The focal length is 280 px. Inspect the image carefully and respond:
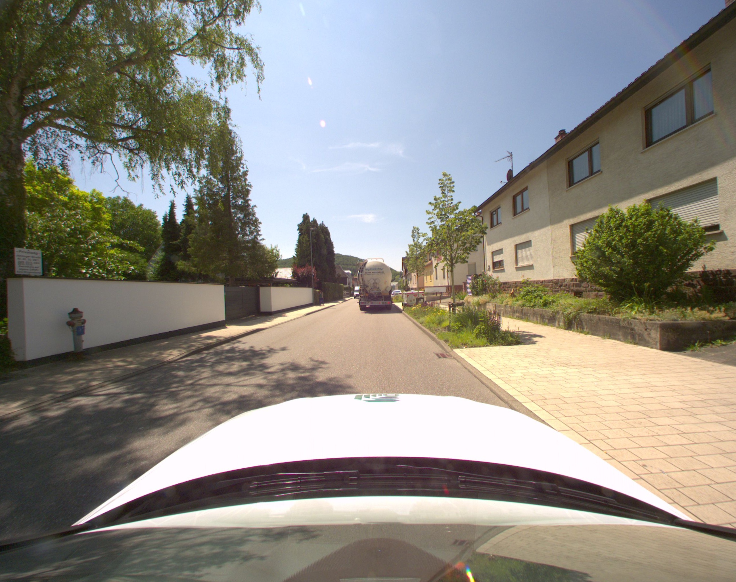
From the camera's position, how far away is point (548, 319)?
9084mm

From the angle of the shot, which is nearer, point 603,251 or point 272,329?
point 603,251

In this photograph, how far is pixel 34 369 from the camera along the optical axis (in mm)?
5341

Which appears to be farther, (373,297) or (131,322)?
(373,297)

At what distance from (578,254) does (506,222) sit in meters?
9.91

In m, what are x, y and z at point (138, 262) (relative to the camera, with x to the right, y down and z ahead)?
(-21.66, -2.45, 25.45)

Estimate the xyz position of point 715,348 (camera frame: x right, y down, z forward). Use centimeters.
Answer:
(630, 107, 508)

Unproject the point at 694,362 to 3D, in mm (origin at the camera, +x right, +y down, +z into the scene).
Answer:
(5339, 1203, 4574)

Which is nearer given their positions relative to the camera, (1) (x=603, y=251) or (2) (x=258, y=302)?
(1) (x=603, y=251)

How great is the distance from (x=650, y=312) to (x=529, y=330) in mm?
2781

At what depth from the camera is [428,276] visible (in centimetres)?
4404

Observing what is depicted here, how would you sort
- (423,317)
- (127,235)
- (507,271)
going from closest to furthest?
(423,317), (507,271), (127,235)

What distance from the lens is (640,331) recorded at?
5892mm

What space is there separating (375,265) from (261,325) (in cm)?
913

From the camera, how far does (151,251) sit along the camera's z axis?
41540mm

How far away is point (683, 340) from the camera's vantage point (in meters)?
5.47

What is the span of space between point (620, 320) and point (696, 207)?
4.10 m

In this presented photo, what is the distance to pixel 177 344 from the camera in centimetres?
789

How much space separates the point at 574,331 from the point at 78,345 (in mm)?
12290

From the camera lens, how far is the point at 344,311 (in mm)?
20917

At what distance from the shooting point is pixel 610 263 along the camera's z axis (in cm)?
708

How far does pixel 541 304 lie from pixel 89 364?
12589mm

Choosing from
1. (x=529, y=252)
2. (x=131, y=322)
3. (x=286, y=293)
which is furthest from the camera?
(x=286, y=293)
